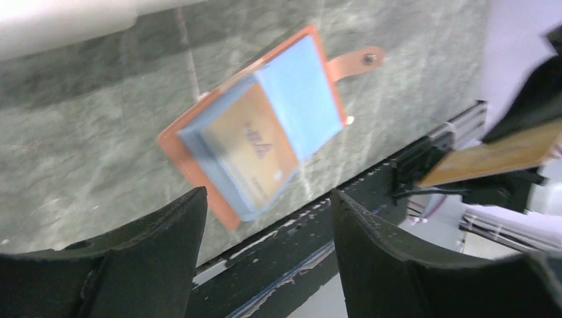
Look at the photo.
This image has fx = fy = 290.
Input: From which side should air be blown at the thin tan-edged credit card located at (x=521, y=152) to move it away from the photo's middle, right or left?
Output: left
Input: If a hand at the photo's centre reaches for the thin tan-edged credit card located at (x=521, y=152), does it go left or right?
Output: right
